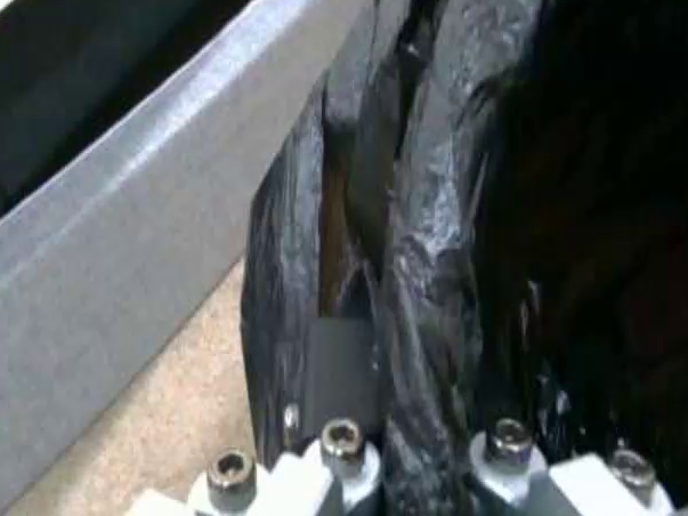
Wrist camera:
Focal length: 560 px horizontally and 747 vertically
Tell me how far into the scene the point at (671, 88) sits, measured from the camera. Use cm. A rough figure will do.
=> Somewhere near 18 centimetres.
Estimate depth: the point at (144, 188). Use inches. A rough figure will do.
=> I'd estimate 20 inches.
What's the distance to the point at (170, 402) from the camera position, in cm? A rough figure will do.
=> Approximately 56 centimetres.
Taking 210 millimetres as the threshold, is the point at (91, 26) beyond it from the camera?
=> yes
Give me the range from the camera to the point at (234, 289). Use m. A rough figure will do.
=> Depth: 0.63 metres.
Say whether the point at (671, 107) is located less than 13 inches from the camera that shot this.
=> yes
